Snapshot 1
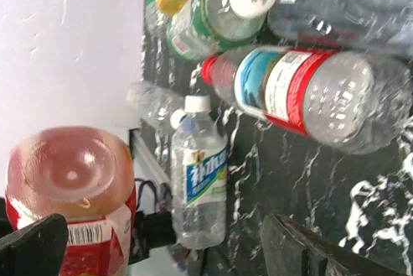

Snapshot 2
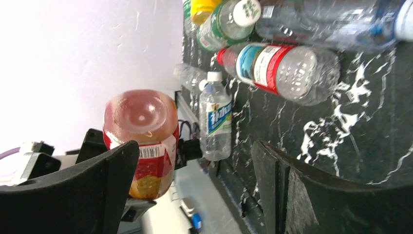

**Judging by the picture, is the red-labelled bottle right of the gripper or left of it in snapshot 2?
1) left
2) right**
1

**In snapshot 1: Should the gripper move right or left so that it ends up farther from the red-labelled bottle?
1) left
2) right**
2

